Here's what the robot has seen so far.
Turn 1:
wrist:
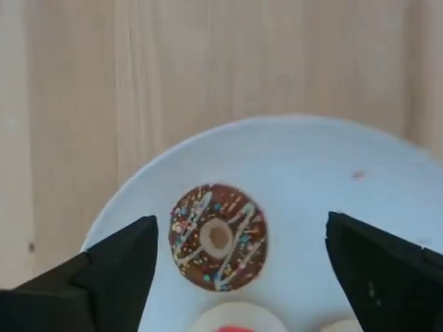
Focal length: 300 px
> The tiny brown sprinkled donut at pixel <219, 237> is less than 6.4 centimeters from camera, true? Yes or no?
No
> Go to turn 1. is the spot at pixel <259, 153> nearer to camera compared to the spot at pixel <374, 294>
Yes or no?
No
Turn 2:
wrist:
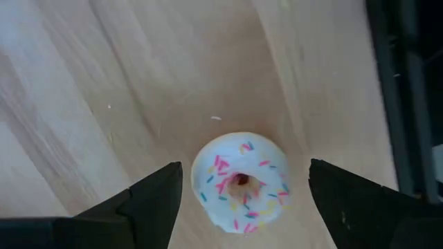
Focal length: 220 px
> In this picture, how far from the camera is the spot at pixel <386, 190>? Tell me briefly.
The depth of the spot at pixel <386, 190> is 7.1 centimeters.
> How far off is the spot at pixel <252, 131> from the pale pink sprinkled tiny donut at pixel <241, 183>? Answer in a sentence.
In the real scene, the pale pink sprinkled tiny donut at pixel <241, 183> and the spot at pixel <252, 131> are separated by 3.3 centimeters, point to point.
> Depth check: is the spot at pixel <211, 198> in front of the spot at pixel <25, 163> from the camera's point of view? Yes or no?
Yes
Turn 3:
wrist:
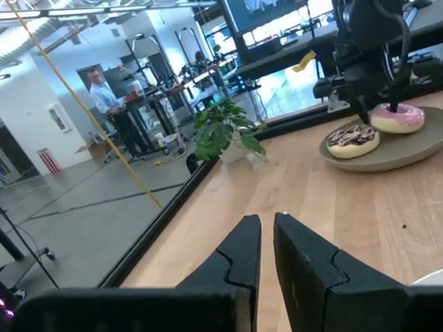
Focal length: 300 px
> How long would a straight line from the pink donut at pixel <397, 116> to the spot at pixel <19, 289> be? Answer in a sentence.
The distance from the pink donut at pixel <397, 116> to the spot at pixel <19, 289> is 301.3 centimeters.
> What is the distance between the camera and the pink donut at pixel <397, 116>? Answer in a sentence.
From where the picture was taken, the pink donut at pixel <397, 116> is about 44.2 centimeters away.
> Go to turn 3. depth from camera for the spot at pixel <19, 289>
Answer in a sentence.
From the lens, the spot at pixel <19, 289> is about 249.3 centimeters away.
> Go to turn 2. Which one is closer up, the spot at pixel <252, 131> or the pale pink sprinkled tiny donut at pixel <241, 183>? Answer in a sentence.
In the depth comparison of the spot at pixel <252, 131> and the pale pink sprinkled tiny donut at pixel <241, 183>, the closer one is the pale pink sprinkled tiny donut at pixel <241, 183>.
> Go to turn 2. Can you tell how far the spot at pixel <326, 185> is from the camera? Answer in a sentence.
The range from the camera to the spot at pixel <326, 185> is 8.9 centimeters.
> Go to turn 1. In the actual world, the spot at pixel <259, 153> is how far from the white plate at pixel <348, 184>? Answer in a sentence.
The straight-line distance between the spot at pixel <259, 153> and the white plate at pixel <348, 184> is 4.6 centimeters.
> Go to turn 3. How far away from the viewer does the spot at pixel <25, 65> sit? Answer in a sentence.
Looking through the camera, the spot at pixel <25, 65> is about 489.9 centimeters away.
